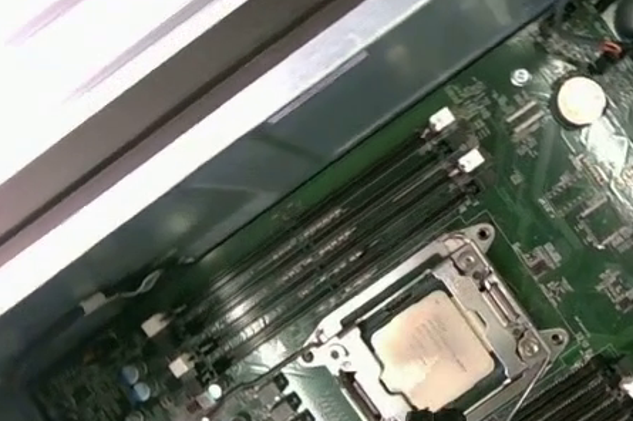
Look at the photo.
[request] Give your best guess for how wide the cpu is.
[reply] 0.044 metres
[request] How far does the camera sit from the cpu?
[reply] 0.239 metres
